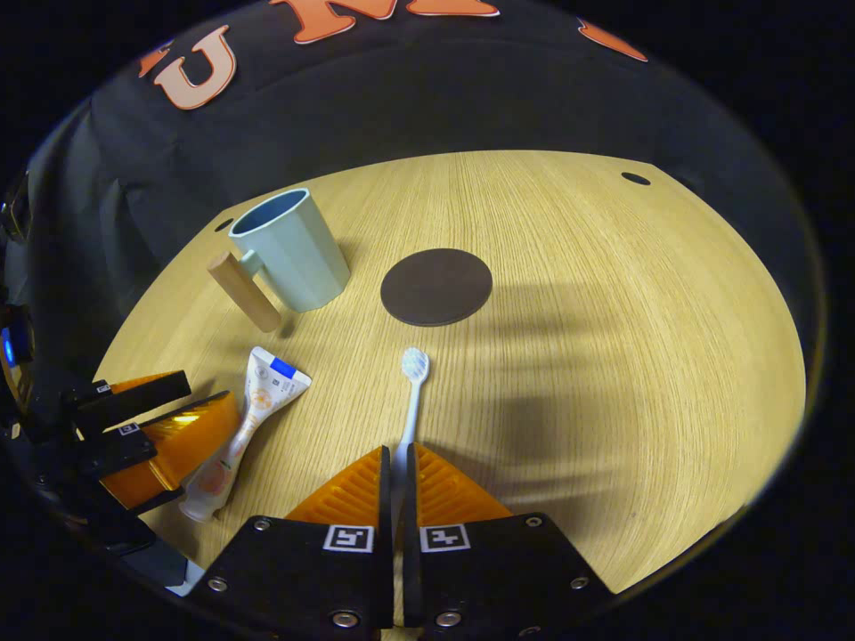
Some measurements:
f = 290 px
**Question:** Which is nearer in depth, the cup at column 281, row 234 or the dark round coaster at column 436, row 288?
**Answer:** That would be the cup.

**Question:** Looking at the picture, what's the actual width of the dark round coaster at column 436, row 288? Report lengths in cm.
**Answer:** It measures about 8.3 cm.

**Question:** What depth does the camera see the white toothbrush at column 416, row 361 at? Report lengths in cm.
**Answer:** Estimated at 16.7 cm.

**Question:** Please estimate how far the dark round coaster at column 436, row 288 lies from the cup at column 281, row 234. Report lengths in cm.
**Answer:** It comes to 11.8 cm.

